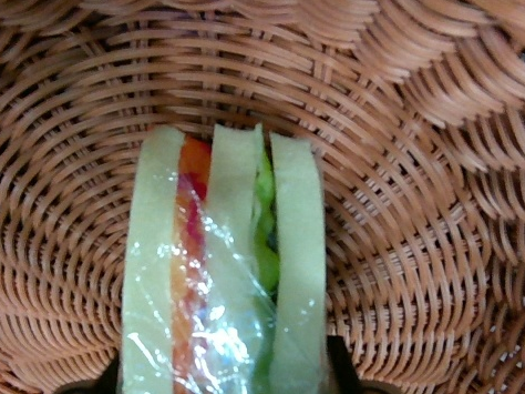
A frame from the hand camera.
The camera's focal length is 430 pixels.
Operator: Would you say the basket weave at (445, 198) is to the right of my fingertips?
A. No
B. Yes
Robot: B.
Operator: To reach the sandwich at (218, 275), does the basket weave at (445, 198) need to go left or right, judging by the image?
A. left
B. right
Robot: A.
Operator: Down or up in the picture: which way must the basket weave at (445, 198) go to end up at the sandwich at (218, 275)?
A. down
B. up
Robot: A.
